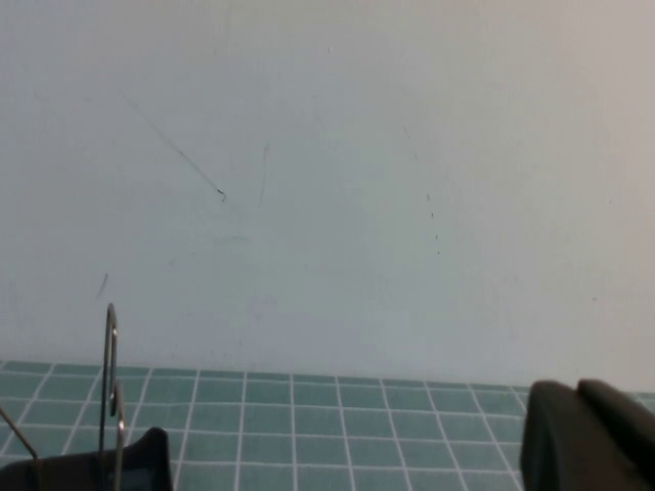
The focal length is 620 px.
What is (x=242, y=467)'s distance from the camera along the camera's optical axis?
1.699 feet

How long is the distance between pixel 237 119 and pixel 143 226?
139mm

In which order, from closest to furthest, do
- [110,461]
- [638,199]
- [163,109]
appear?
[110,461]
[163,109]
[638,199]

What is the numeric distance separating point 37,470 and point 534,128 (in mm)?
511

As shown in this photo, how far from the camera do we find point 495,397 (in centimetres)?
65.0

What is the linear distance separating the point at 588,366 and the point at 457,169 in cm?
27.6

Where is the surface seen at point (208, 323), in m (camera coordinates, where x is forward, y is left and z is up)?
(0.635, 0.120, -0.066)

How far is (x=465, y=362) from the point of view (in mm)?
672

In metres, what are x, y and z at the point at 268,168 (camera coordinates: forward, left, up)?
(0.579, 0.053, 0.085)

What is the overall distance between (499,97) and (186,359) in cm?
40.2

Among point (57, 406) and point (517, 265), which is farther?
point (517, 265)

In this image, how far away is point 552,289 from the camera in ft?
2.124

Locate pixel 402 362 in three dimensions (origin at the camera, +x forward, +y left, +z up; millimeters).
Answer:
(667, -83, -111)

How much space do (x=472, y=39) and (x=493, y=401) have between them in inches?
13.98

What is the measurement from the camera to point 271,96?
1.821 feet

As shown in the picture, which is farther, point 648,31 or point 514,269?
point 514,269

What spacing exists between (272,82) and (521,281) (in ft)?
1.049

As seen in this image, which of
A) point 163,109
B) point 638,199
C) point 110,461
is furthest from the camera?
point 638,199

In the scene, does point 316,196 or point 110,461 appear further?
point 316,196

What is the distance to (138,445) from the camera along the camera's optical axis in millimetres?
501

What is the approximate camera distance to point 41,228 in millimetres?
592

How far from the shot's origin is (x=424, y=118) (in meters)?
0.571

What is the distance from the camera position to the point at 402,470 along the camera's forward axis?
1.758 ft
